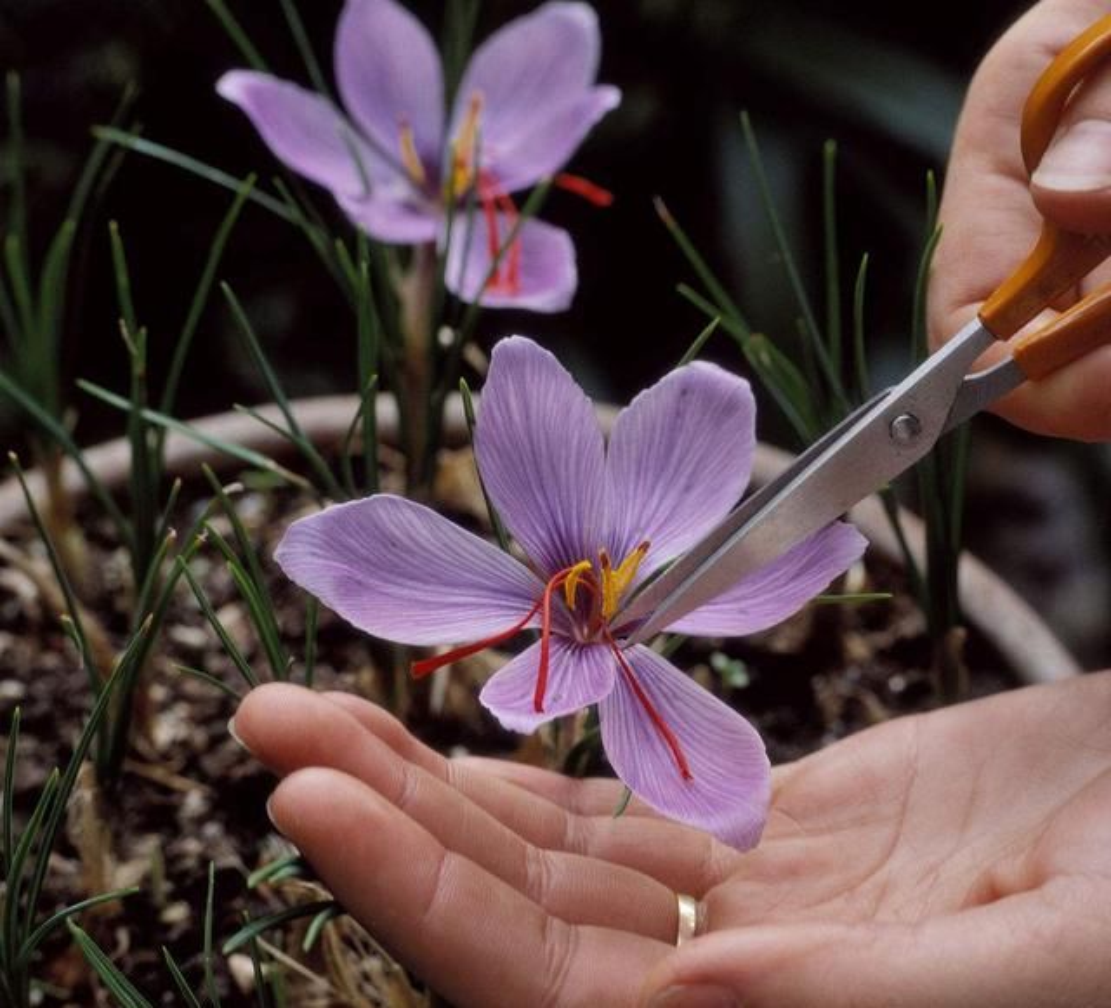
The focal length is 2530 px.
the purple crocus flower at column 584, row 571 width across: 7.1 centimeters
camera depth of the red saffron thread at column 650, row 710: 35.7 centimeters
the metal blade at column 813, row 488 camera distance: 35.8 centimeters
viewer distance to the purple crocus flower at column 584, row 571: 37.5 centimeters
